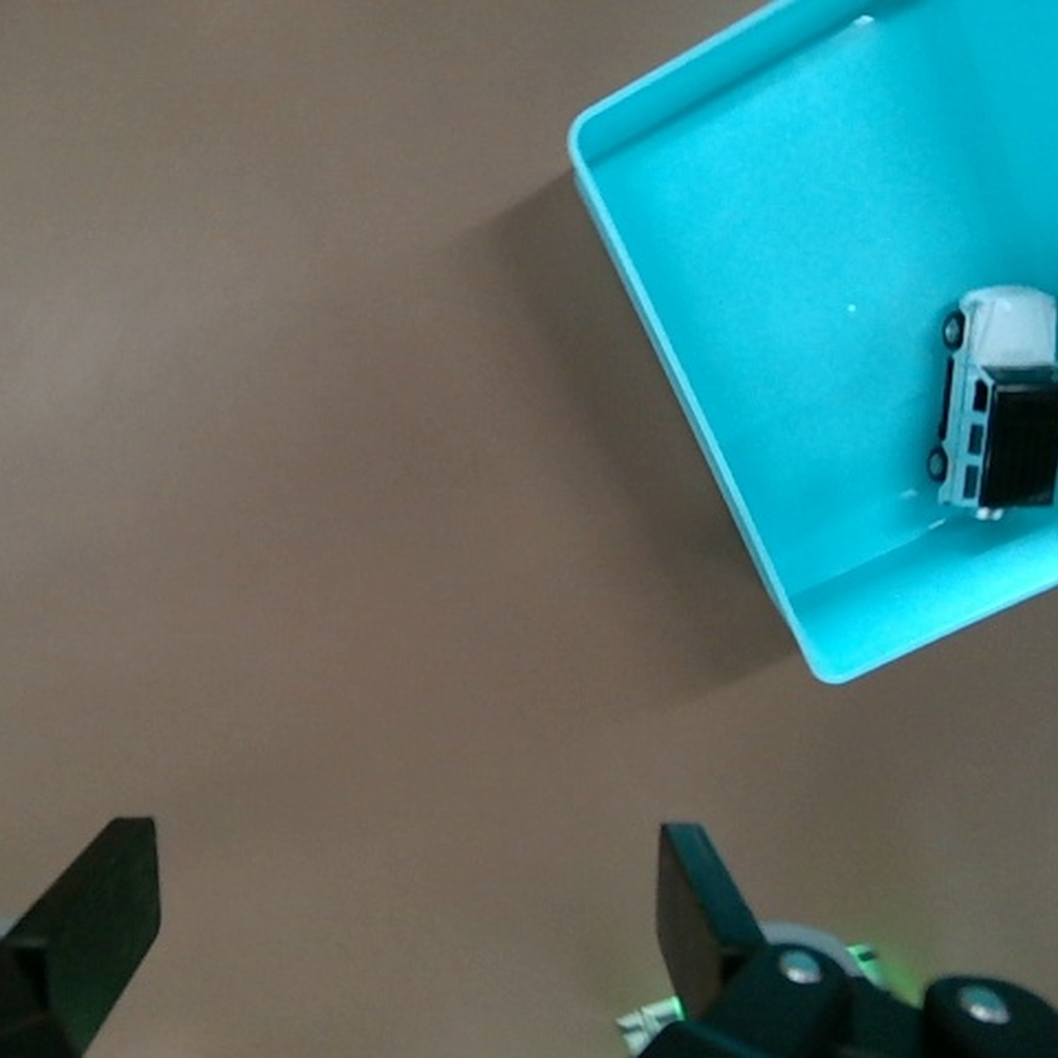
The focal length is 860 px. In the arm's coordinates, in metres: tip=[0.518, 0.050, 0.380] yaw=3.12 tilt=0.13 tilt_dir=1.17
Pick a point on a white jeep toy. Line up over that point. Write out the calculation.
White jeep toy: pixel (992, 461)
Where the gripper would land: (478, 483)
Error right in the image ≈ 0.289 m
Error up in the image ≈ 0.021 m
Image right, in the arm's axes = (cos(yaw), sin(yaw)) = (cos(3.12), sin(3.12)) = (-1.000, 0.022)
Image up, in the arm's axes = (-sin(yaw), cos(yaw)) = (-0.022, -1.000)
Move = error right * image right + error up * image up = 0.289 * (-1.000, 0.022) + 0.021 * (-0.022, -1.000) = (-0.289, -0.015) m
New position = tip + move = (0.518, 0.050) + (-0.289, -0.015) = (0.229, 0.035) m
Length of the move = sqrt((-0.289)^2 + (-0.015)^2) = 0.289 m
Lined up before the move (within 0.02 m)? 0.289 >= 0.02, so no
